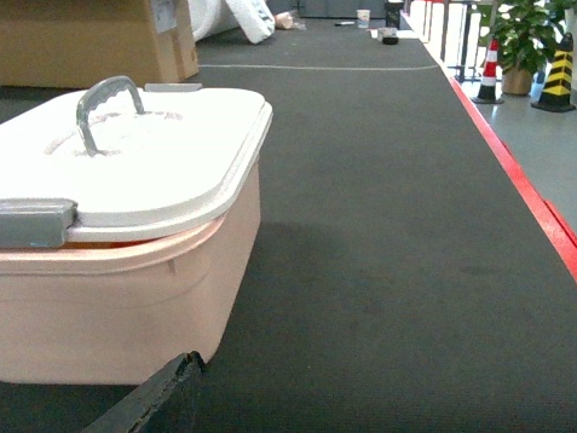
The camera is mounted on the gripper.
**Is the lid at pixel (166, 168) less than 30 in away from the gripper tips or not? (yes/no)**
Yes.

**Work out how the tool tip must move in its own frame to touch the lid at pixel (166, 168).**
Left: 5.7 in, down: 1.9 in and forward: 9.9 in.

